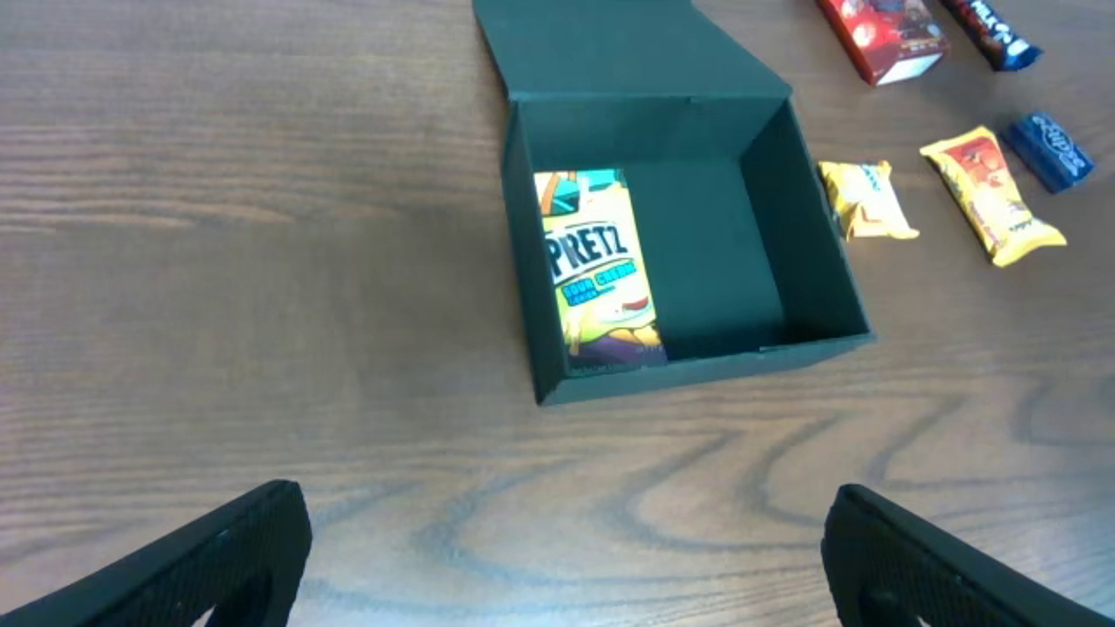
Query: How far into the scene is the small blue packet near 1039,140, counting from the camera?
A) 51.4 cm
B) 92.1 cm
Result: A
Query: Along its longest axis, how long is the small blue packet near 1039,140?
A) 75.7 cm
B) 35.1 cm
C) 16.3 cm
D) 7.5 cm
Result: D
